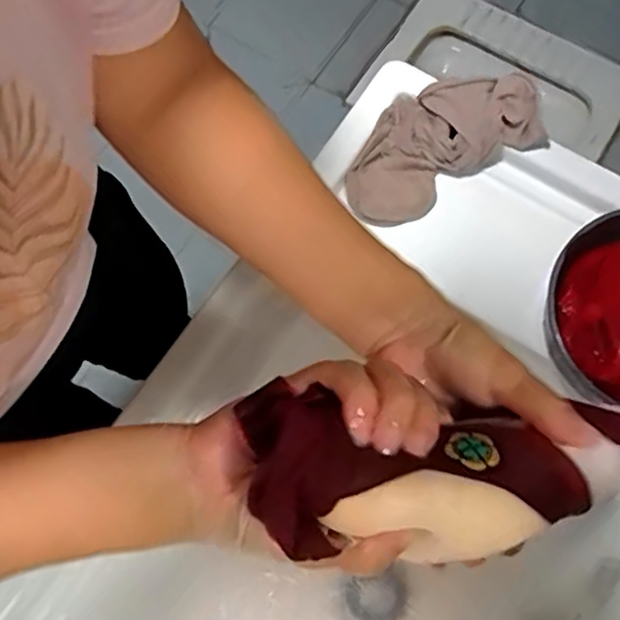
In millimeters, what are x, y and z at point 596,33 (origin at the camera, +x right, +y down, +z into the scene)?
(692, -667, 1515)

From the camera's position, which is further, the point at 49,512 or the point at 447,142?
the point at 447,142

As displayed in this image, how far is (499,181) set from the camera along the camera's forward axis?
0.573m

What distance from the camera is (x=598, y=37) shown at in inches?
59.50

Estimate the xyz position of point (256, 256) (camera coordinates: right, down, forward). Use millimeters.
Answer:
(-30, -31, 368)

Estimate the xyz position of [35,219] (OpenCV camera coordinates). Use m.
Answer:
(-0.111, -0.037, 0.269)

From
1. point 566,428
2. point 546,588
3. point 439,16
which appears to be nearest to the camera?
point 566,428

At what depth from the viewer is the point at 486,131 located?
54.2 cm

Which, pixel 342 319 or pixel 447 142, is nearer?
pixel 342 319

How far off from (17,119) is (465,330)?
8.49 inches

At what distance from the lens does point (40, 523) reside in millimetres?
293

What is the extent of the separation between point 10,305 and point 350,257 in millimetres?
165

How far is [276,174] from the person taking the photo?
356mm

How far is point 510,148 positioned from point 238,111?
294mm

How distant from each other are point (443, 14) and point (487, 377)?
4.858 ft

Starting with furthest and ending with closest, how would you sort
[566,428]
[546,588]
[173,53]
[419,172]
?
[419,172], [546,588], [173,53], [566,428]

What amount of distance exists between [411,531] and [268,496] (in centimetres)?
5.7

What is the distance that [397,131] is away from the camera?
0.572 m

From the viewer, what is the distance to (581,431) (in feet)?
0.871

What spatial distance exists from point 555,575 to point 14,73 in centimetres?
49.7

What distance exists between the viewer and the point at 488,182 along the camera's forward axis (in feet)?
1.891

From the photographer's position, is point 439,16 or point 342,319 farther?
point 439,16

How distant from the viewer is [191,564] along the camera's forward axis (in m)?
0.598
